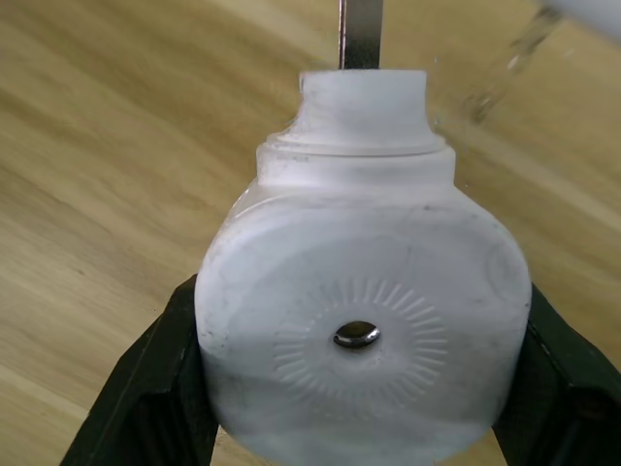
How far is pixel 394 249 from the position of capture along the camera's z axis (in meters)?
0.061

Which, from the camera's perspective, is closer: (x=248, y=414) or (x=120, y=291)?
(x=248, y=414)

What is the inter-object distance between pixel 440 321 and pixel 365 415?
0.023 metres

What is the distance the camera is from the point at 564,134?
0.131m

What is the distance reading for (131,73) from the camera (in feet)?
0.417

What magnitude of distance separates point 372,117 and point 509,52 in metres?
0.093

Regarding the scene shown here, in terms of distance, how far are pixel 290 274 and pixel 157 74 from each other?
102mm

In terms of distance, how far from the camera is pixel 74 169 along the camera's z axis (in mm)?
131

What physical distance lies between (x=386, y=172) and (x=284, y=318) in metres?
0.029

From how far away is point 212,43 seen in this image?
0.416 feet

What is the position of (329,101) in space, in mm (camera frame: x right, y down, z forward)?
(3, -22, 65)

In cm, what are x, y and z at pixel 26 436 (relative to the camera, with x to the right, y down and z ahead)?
(-11.1, 8.0, 14.7)

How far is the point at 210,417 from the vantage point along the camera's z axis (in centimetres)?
7.2

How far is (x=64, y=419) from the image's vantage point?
0.145 meters

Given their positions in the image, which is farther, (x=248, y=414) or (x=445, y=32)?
(x=445, y=32)

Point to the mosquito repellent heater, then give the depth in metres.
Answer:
(364, 292), 0.063 metres

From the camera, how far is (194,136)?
0.427 ft
